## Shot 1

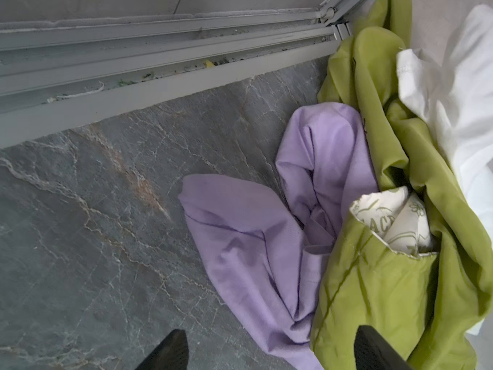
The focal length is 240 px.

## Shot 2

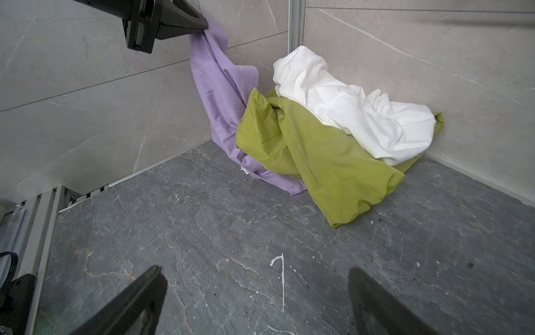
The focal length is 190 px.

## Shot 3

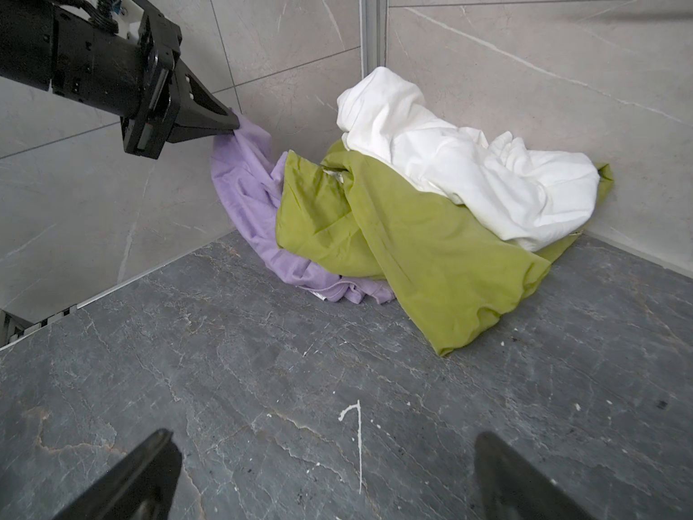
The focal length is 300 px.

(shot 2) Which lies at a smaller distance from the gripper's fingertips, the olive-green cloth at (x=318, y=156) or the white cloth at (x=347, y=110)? olive-green cloth
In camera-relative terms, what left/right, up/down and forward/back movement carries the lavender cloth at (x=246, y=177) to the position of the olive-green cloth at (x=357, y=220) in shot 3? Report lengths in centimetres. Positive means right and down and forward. (12.5, 5.1, -2.8)
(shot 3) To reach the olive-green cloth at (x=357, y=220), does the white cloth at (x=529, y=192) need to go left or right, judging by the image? left
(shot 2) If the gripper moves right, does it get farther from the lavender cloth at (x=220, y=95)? yep
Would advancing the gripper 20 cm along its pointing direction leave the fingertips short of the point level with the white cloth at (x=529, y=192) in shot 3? yep
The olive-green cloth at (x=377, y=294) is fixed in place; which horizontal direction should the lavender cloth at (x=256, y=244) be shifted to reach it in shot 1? right
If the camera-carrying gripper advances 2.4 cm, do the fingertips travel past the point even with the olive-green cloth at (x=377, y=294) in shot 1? nope
